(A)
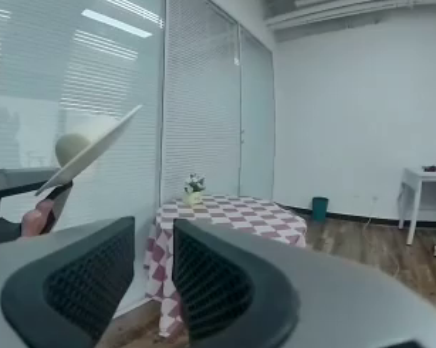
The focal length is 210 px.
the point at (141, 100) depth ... 113.5 cm.
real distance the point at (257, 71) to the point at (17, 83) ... 251.2 cm.
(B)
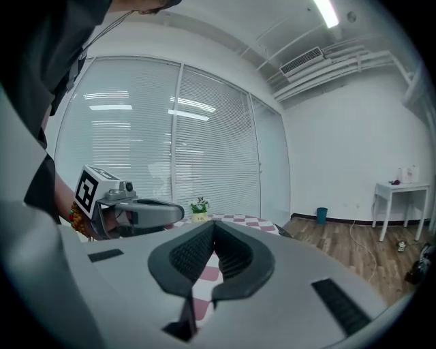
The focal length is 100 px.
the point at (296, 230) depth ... 143.2 cm.
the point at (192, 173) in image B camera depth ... 88.7 cm.
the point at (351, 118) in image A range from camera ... 279.5 cm.
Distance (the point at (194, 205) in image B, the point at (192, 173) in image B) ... 30.4 cm.
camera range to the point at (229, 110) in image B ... 117.2 cm.
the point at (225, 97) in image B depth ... 116.0 cm.
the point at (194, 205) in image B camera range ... 68.5 cm.
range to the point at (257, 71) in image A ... 249.8 cm.
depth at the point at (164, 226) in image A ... 104.1 cm.
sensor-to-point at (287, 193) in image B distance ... 180.4 cm.
